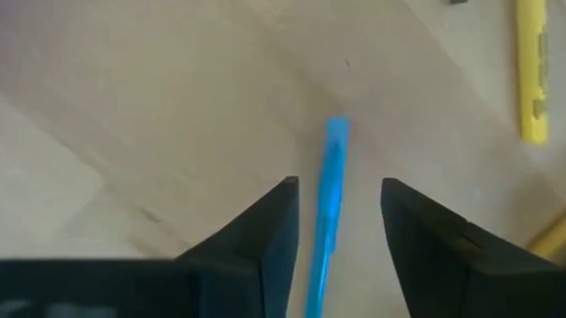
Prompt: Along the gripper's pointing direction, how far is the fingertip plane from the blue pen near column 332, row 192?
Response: 2.9 centimetres along the approach axis.

